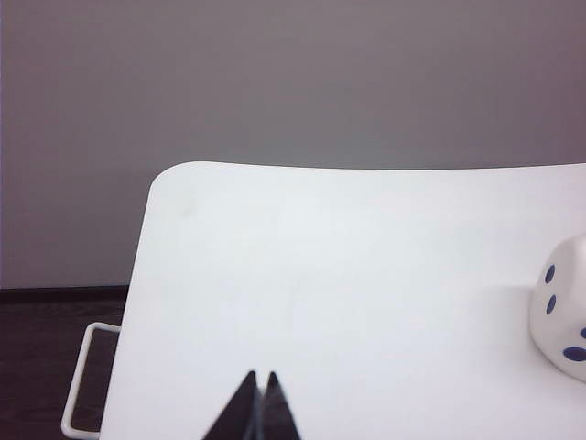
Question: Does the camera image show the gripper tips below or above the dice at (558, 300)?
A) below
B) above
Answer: A

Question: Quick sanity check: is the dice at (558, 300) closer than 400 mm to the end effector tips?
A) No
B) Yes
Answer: B

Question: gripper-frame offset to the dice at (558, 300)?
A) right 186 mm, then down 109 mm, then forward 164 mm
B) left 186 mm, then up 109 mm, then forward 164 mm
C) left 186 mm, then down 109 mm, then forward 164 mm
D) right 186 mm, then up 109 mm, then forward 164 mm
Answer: A

